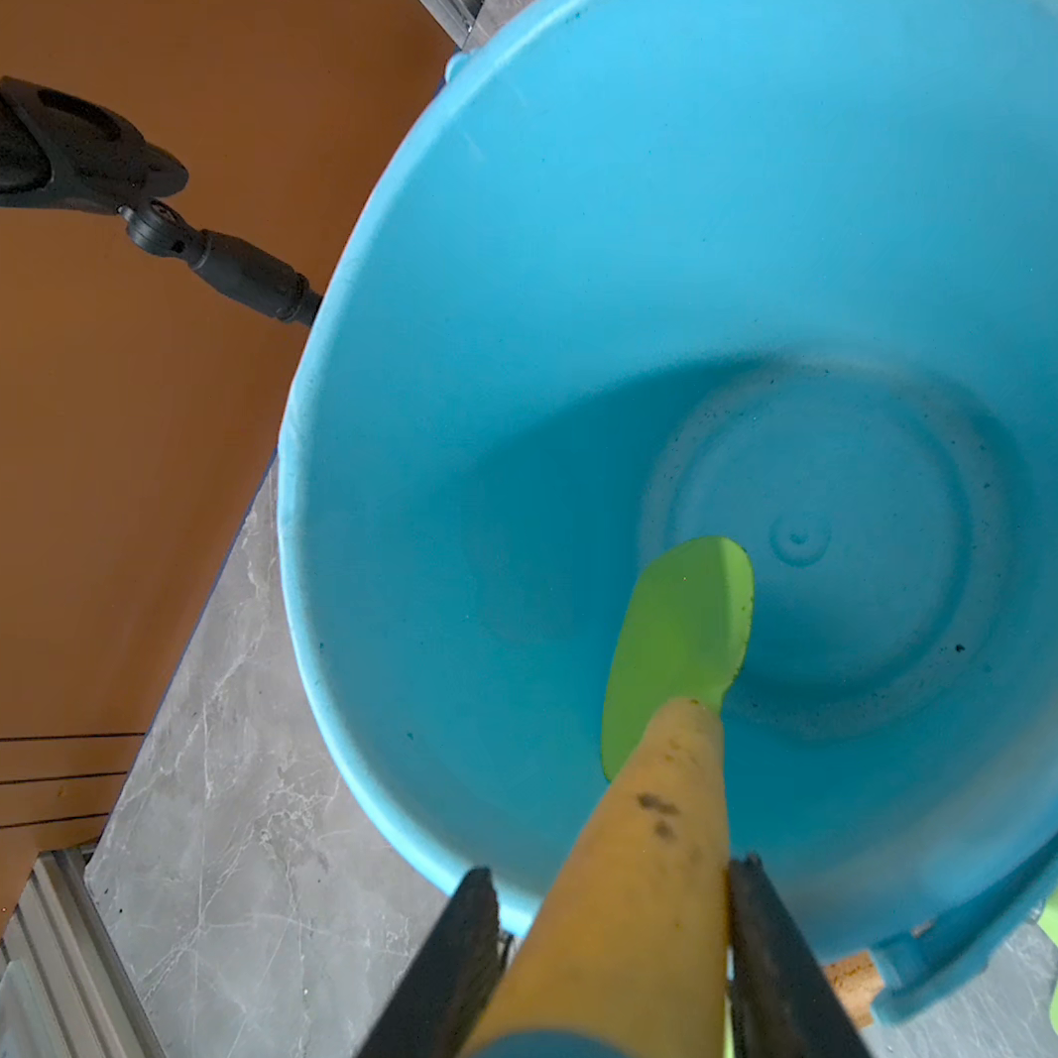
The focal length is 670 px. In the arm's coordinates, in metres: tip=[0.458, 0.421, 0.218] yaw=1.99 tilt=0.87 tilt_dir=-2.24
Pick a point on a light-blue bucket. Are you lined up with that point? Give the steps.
Light-blue bucket: at (715, 196)
Going straight down, the gripper lands at: (860, 792)
Error right in the picture ≈ -0.006 m
Error up in the picture ≈ 0.164 m
Picture right, in the arm's axes = (cos(yaw), sin(yaw)) = (cos(1.99), sin(1.99)) = (-0.407, 0.913)
Picture up, in the arm's axes = (-sin(yaw), cos(yaw)) = (-0.913, -0.407)
Move = error right · picture right + error up · picture up = -0.006 · (-0.407, 0.913) + 0.164 · (-0.913, -0.407) = (-0.147, -0.072) m
Goal = tip + move = (0.458, 0.421) + (-0.147, -0.072) = (0.311, 0.349) m
Distance to move = √((-0.147)² + (-0.072)²) = 0.164 m
Lined up (within 0.02 m)? 0.164 ≥ 0.02, so no
